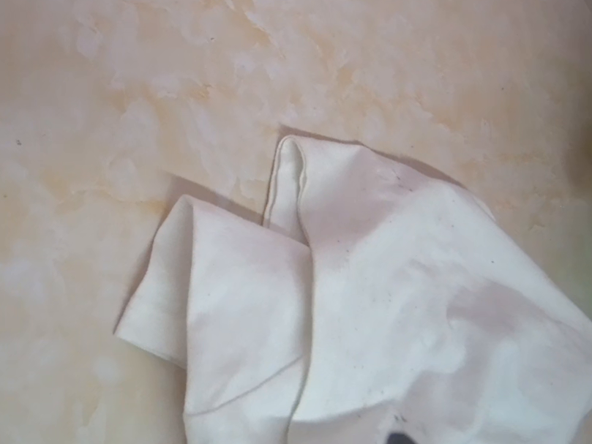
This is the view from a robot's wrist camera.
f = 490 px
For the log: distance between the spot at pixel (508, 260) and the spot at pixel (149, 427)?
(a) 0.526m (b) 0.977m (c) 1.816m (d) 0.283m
(d) 0.283m
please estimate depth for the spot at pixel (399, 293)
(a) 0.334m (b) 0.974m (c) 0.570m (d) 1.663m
(a) 0.334m
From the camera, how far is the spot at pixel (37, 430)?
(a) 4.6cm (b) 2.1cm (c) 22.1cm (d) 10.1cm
(c) 22.1cm
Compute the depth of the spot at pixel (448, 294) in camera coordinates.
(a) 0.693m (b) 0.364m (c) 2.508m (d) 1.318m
(b) 0.364m
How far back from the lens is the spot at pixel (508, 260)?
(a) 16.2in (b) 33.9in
(a) 16.2in
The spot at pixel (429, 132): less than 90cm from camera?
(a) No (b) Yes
(b) Yes
